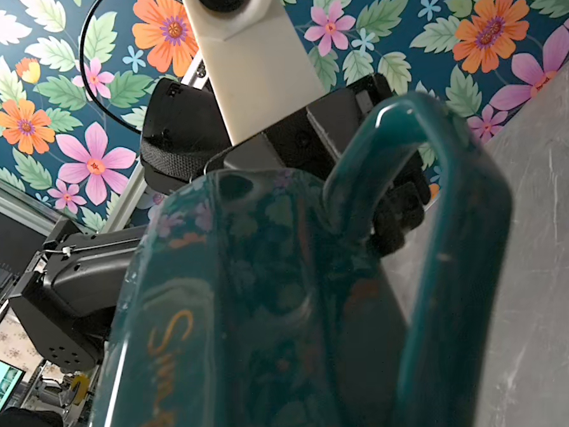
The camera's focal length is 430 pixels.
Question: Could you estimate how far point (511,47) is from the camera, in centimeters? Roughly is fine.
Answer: Point (511,47) sits about 62 centimeters away.

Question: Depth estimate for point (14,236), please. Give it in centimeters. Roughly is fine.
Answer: The camera is 86 centimeters from point (14,236).

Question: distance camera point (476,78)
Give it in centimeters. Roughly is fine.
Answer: 64 centimeters from the camera.

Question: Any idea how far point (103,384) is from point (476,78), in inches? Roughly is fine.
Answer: My estimate is 27 inches.

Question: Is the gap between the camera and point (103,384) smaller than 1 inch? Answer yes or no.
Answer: no

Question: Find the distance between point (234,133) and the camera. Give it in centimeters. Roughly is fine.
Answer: Somewhere near 19 centimeters.

